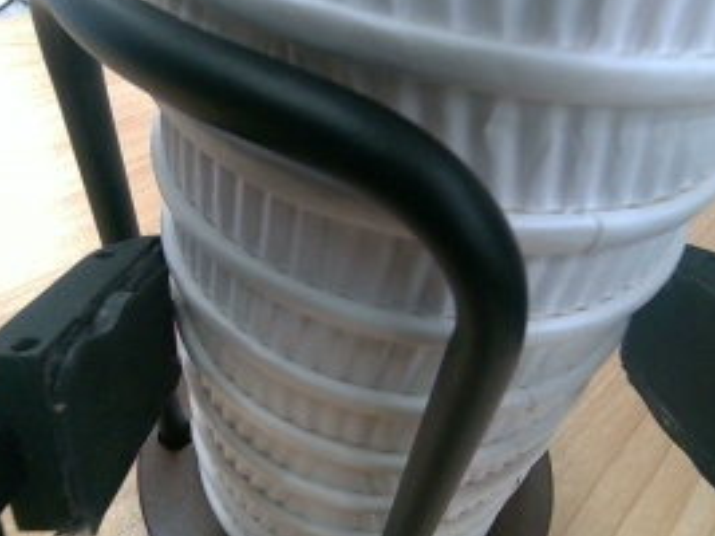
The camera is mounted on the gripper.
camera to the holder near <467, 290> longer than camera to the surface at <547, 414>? Nope
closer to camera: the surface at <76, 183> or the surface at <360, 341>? The surface at <360, 341>
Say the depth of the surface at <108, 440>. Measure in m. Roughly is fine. 0.07 meters
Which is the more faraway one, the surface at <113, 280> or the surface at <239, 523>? The surface at <239, 523>
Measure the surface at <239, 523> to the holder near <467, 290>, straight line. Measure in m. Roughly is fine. 0.09 meters
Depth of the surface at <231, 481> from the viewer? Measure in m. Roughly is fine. 0.10 meters
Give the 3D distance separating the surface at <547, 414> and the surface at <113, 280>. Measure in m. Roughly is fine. 0.06 meters
